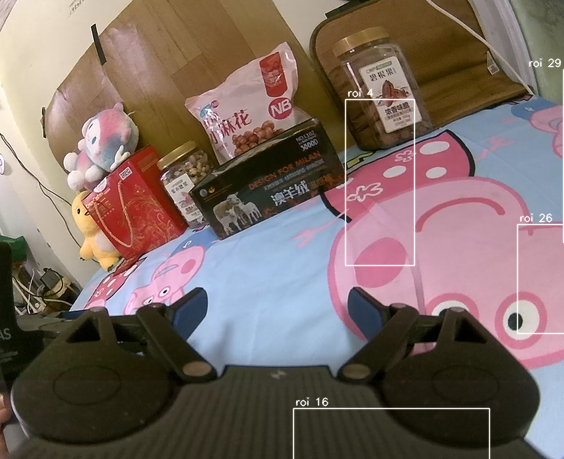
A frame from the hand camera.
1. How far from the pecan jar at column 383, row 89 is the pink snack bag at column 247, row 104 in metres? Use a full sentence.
The pecan jar at column 383, row 89 lies at a distance from the pink snack bag at column 247, row 104 of about 0.24 m.
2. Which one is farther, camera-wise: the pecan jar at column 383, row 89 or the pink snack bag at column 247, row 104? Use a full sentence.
Between the pecan jar at column 383, row 89 and the pink snack bag at column 247, row 104, the more distant from the lens is the pink snack bag.
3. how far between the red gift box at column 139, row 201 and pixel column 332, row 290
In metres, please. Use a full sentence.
The actual distance between the red gift box at column 139, row 201 and pixel column 332, row 290 is close to 0.45 m.
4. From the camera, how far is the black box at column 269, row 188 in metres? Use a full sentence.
The black box at column 269, row 188 is at a depth of 0.34 m.
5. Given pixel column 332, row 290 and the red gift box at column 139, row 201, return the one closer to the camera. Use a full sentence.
For pixel column 332, row 290 versus the red gift box at column 139, row 201, closer to the camera is pixel column 332, row 290.
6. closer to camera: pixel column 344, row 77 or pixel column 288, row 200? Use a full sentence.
When pixel column 344, row 77 and pixel column 288, row 200 are compared by distance to the camera, the closer is pixel column 288, row 200.
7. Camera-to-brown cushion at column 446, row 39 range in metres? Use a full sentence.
From the look of it, the brown cushion at column 446, row 39 is 0.34 m from the camera.
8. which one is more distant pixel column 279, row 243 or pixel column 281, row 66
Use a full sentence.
From the camera's viewpoint, the farther of pixel column 279, row 243 and pixel column 281, row 66 is pixel column 281, row 66.
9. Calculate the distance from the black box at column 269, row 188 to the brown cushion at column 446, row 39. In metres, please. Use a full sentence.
A string stretched from the black box at column 269, row 188 to the brown cushion at column 446, row 39 would measure 0.45 m.
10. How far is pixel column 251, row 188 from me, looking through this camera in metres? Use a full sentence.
Pixel column 251, row 188 lies at roughly 0.34 m from the camera.
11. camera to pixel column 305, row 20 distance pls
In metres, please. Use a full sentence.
In camera coordinates, pixel column 305, row 20 has a depth of 0.39 m.
